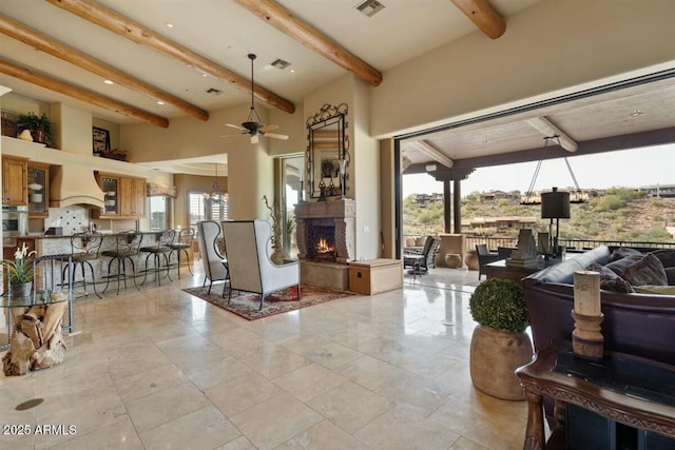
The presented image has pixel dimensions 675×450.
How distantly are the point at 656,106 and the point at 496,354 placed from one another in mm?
6139

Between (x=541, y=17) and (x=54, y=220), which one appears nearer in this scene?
(x=541, y=17)

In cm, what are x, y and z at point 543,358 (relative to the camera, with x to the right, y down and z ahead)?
(102, 66, 157)

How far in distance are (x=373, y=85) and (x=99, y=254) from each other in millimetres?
6021

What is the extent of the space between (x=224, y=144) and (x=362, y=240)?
4595 millimetres

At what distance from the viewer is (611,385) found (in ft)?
4.23

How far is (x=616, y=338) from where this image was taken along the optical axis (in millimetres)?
1614

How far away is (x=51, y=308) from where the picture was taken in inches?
109

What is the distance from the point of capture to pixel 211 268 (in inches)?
216

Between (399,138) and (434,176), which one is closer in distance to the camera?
(399,138)

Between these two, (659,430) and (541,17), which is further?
(541,17)

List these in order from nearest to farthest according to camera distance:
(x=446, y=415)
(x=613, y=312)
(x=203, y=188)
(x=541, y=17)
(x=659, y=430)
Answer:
(x=659, y=430), (x=613, y=312), (x=446, y=415), (x=541, y=17), (x=203, y=188)

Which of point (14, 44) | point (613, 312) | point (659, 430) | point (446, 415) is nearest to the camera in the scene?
point (659, 430)

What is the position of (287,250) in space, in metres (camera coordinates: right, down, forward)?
(-1.26, 0.64, 7.96)

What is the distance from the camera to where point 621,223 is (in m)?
7.91

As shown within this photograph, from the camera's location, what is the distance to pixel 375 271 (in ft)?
18.0

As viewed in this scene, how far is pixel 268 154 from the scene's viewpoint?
792 cm

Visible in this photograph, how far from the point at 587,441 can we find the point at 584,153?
305 inches

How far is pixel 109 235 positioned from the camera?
600 cm

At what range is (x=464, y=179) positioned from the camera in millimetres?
9242

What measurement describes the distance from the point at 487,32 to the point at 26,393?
6.02 metres

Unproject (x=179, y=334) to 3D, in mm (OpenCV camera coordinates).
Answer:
(-1785, 1242, 3586)

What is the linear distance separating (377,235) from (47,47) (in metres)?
6.47
